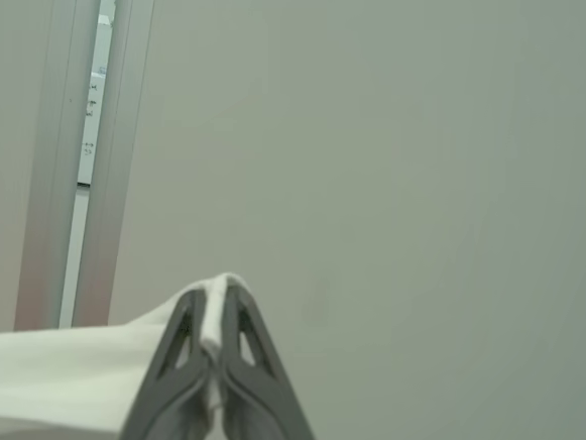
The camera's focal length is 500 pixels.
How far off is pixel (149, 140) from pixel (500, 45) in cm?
About 32.9 cm apart.

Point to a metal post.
(65, 113)

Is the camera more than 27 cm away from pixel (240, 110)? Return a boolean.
True

